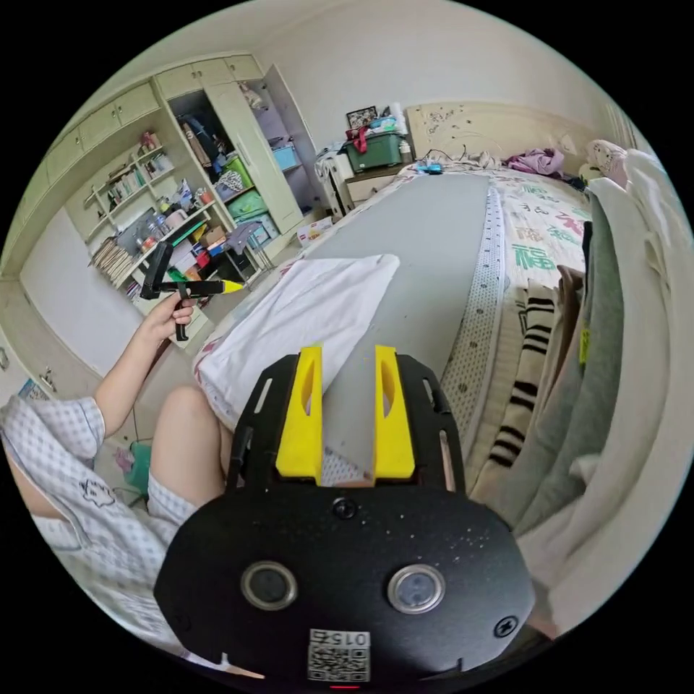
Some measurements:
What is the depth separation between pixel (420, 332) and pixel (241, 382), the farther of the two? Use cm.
5.1 centimetres
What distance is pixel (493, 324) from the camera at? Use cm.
23.8 centimetres
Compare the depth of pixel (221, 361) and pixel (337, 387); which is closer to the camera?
pixel (337, 387)
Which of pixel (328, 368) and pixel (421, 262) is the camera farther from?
pixel (421, 262)
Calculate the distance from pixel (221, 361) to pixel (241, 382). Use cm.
10.5 centimetres
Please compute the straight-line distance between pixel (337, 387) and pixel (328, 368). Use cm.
3.3 centimetres
